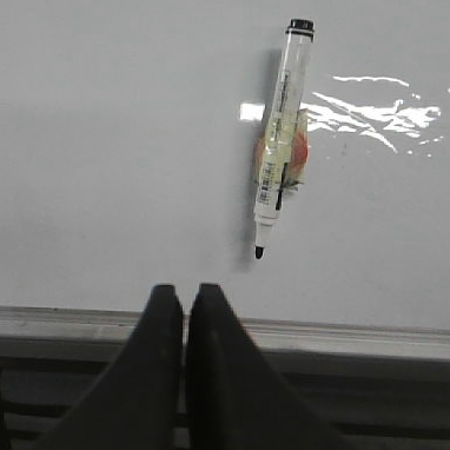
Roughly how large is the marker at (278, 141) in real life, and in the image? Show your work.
Real size ≈ 13.7 cm
Edge pixels: (257, 258), (301, 19)
Size in the image = √((301 - 257)² + (258 - 19)²) = 243 px
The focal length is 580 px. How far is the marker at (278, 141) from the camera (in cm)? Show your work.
Distance = focal length · real size / size in the image = 580 · 13.7 / 243 = 32.7 cm
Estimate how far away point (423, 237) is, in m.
0.348
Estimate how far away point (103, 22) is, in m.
0.346
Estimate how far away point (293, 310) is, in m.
0.353
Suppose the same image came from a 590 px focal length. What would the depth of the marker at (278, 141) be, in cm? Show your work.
Distance = focal length · real size / size in the image = 590 · 13.7 / 243 = 33.3 cm
